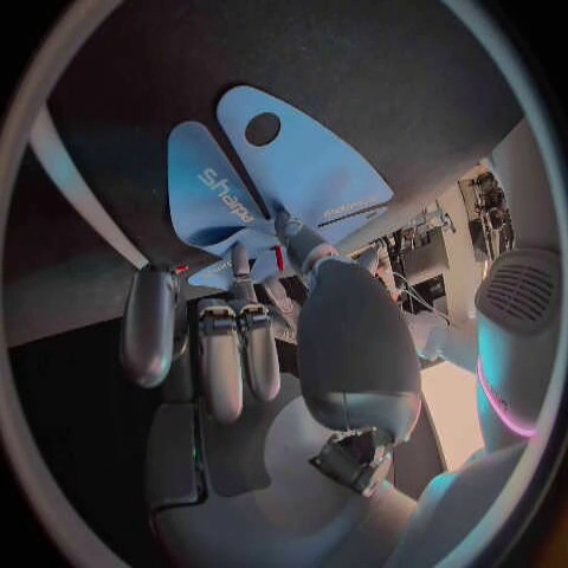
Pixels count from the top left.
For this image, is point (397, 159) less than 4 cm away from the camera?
no

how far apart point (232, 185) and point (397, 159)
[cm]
~12.7 cm

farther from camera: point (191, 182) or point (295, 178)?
Point (295, 178), it's more distant.

